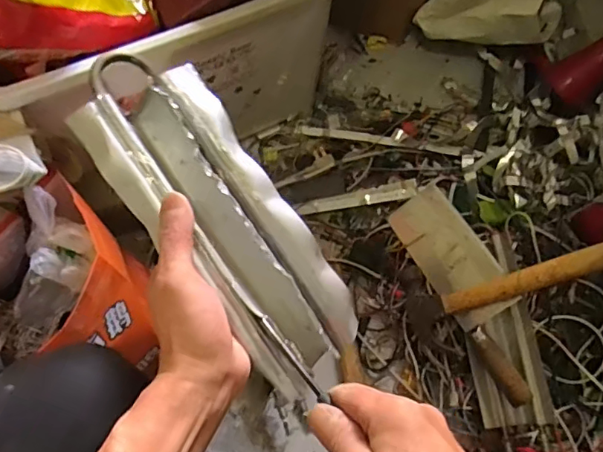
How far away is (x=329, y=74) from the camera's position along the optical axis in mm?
1016

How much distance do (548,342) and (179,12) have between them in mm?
680

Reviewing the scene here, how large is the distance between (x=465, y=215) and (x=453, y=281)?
4.34 inches

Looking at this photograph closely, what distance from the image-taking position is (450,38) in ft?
3.426

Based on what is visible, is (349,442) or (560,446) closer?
(349,442)

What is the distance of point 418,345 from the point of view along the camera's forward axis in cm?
77.1

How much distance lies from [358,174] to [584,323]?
1.321ft

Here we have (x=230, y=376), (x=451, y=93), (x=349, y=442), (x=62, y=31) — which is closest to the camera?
(x=349, y=442)

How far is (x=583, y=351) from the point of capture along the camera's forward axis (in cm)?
73.0

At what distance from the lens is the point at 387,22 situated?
107.4 cm

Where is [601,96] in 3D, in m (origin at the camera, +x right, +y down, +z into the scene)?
(0.506, -0.219, 0.888)

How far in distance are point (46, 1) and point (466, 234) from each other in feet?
2.093

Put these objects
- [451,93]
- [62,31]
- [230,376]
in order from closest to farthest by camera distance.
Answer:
1. [230,376]
2. [62,31]
3. [451,93]

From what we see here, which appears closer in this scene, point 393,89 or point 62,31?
point 62,31

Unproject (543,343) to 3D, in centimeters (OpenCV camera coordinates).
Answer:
(33.7, 16.3, 74.0)

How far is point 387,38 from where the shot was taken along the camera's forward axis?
1079 millimetres

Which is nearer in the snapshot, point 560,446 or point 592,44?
point 560,446

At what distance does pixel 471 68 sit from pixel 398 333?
551mm

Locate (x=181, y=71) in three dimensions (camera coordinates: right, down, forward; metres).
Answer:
(-0.095, -0.121, 0.414)

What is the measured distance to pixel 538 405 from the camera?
2.321 feet

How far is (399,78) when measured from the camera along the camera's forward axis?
1025 mm

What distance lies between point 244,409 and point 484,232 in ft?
1.465

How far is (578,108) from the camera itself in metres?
0.901
